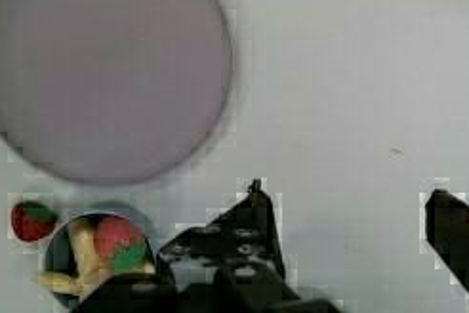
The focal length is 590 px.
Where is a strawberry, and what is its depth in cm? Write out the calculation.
Pixel: (121, 243)
Opposite edges: (102, 259), (135, 227)
Apparent span = √((135 − 102)² + (259 − 227)²) = 46 px
True span ≈ 3.6 cm
Depth = focal length × true span ÷ apparent span = 590 × 3.6 ÷ 46 = 46.2 cm
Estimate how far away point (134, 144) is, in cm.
49.6
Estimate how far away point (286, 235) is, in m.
0.509
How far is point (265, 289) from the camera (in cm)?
10.4
